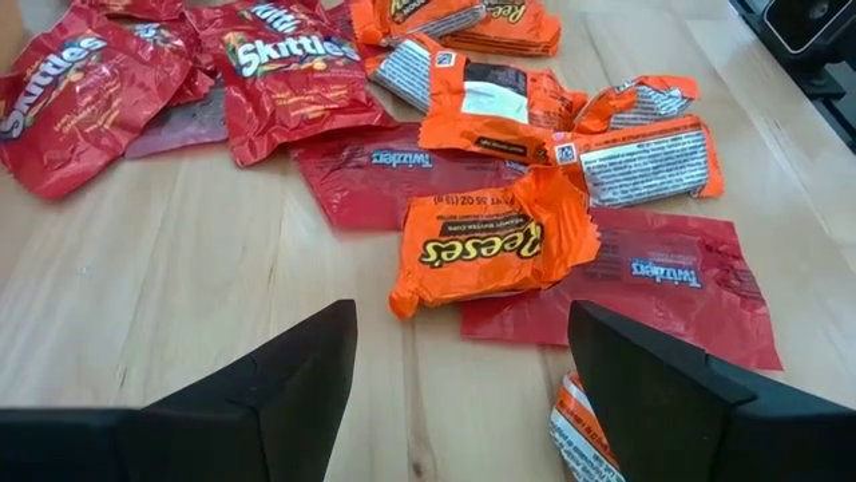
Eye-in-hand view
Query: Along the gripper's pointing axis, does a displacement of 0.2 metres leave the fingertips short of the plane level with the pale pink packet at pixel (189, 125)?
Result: no
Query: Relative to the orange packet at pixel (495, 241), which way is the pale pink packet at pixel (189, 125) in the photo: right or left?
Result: left
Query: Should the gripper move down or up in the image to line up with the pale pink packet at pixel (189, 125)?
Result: up
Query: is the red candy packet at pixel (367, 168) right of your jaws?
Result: no
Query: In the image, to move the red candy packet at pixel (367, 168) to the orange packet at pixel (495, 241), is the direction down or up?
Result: down
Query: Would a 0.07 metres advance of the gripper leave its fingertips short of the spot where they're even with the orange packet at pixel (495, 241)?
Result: no
